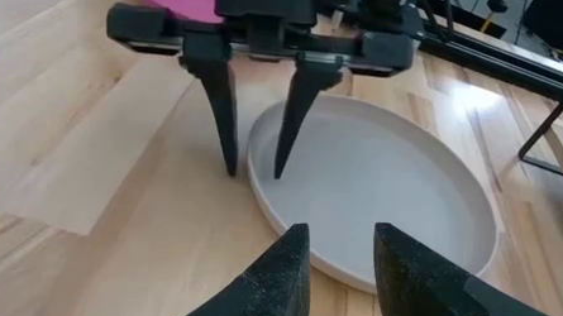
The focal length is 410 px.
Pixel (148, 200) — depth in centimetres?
Approximately 24.4 cm

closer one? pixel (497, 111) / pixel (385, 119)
Pixel (385, 119)

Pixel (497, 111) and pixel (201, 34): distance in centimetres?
Approximately 37.6 cm

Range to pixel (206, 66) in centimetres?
Approximately 24.8 cm

